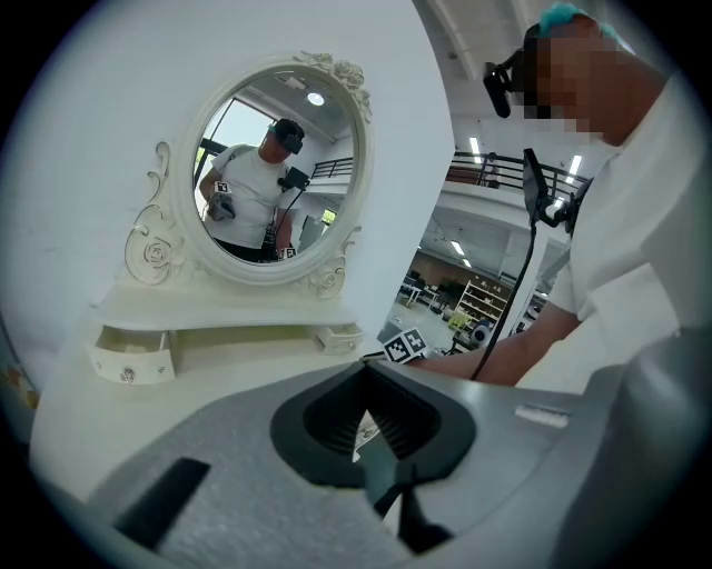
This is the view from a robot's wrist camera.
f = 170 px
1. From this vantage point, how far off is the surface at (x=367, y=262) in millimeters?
777 mm
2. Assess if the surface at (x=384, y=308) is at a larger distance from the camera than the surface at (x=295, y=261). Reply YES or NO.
YES
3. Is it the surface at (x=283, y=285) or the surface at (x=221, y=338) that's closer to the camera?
The surface at (x=221, y=338)
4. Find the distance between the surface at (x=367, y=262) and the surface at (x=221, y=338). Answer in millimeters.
628 mm
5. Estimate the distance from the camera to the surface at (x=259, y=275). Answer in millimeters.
427 mm
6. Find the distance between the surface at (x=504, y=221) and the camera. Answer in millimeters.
2221 mm
